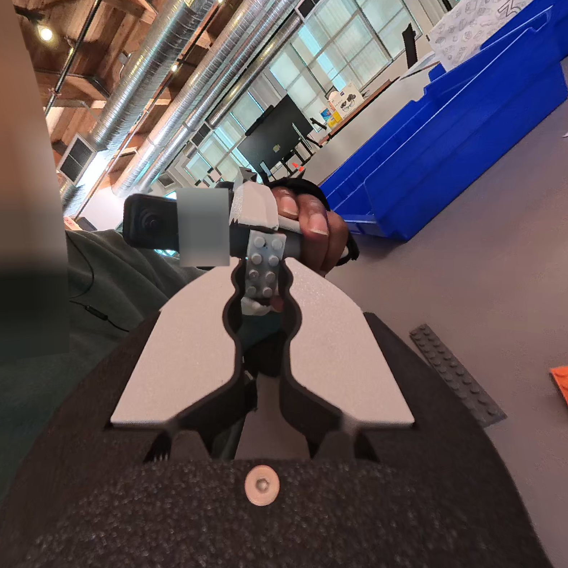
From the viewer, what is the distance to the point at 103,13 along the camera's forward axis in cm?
293.9

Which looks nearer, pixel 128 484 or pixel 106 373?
pixel 128 484

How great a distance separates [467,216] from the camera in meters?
0.341

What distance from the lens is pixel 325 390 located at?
7.1 centimetres

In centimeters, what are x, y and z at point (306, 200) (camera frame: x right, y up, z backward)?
(1.4, 5.4, -18.9)

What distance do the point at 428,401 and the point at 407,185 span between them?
0.344 m

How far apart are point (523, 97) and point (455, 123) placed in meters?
0.091

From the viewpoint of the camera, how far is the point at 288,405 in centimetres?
7.6

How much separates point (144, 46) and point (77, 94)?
1044 mm

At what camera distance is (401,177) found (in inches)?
13.94

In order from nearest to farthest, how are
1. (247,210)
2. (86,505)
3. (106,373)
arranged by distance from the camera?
(86,505)
(106,373)
(247,210)

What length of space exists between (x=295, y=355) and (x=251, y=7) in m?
5.574

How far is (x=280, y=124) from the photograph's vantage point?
15.891 feet

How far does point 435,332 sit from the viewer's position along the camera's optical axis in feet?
0.814

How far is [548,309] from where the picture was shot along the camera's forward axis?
0.661 ft

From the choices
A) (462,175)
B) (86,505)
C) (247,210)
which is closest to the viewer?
(86,505)

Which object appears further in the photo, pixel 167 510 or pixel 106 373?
pixel 106 373

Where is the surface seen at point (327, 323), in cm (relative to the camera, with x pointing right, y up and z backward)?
(1.3, -1.2, -9.1)

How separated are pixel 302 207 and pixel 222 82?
5.889 metres

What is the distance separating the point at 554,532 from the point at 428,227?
312 mm

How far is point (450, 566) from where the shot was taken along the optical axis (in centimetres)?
4.3

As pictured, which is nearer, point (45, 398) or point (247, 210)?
point (247, 210)

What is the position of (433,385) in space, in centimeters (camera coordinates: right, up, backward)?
(3.6, -2.5, -7.4)
